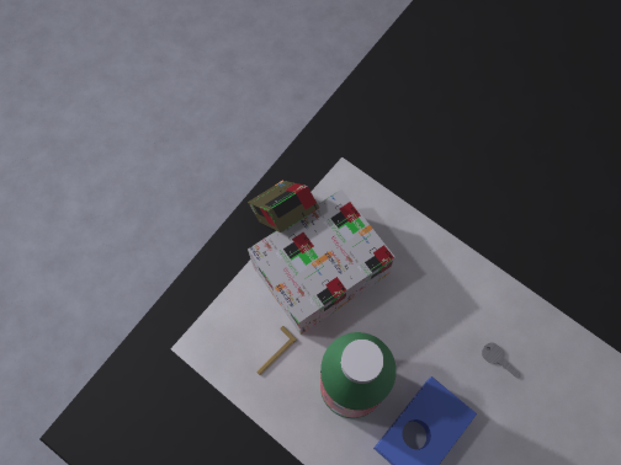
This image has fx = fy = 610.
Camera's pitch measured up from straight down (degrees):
21 degrees
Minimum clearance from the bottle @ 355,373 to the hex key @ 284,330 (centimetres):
3.8 cm
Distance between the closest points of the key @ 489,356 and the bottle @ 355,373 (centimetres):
9.8 cm
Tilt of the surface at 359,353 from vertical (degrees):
90 degrees
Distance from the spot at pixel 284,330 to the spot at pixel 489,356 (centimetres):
19.6 cm
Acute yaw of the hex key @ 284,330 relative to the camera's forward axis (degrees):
47 degrees
